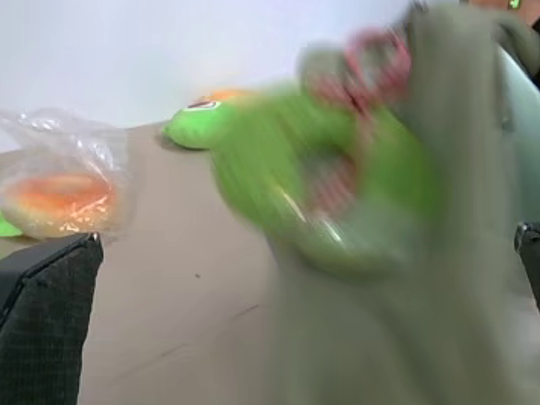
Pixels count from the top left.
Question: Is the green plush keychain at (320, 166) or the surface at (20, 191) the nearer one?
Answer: The green plush keychain at (320, 166).

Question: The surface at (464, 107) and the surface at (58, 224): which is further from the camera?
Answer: The surface at (58, 224).

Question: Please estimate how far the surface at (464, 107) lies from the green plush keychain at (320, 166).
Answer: 4.7 cm.

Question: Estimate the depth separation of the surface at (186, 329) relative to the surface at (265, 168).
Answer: 21.3 cm.

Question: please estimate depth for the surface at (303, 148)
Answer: 19.6 cm.

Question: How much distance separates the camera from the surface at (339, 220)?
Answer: 18.3 cm.

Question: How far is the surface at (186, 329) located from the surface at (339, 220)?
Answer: 24.9 cm.

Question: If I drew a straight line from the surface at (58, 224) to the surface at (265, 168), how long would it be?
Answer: 34.4 cm.

